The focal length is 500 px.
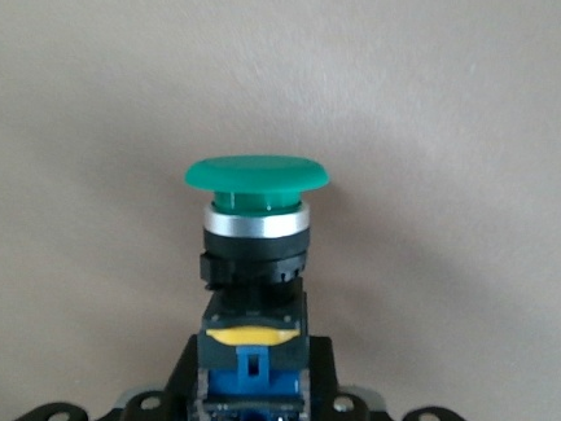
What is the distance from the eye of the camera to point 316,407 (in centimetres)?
12.4

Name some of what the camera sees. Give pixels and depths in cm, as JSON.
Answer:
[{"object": "green cap", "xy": [258, 175], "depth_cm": 12.6}]

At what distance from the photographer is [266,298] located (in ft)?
0.440

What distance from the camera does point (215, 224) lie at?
5.14 inches

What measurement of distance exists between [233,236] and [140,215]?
8.4cm

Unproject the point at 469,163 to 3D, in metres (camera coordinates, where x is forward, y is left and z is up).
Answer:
(0.188, -0.072, 0.018)

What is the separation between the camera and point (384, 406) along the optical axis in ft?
0.439

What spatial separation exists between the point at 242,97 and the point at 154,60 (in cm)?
3.7

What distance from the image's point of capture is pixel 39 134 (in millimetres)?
199

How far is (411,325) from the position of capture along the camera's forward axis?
199mm

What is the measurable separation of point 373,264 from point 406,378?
49 millimetres

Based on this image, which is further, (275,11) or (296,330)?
(275,11)

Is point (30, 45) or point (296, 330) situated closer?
point (296, 330)

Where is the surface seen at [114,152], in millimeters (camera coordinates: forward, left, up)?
(197, 65, 23)

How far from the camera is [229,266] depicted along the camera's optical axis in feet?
0.428

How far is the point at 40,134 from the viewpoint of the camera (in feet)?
0.651

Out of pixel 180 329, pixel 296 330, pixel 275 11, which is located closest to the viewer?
pixel 296 330

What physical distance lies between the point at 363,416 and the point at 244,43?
136 mm
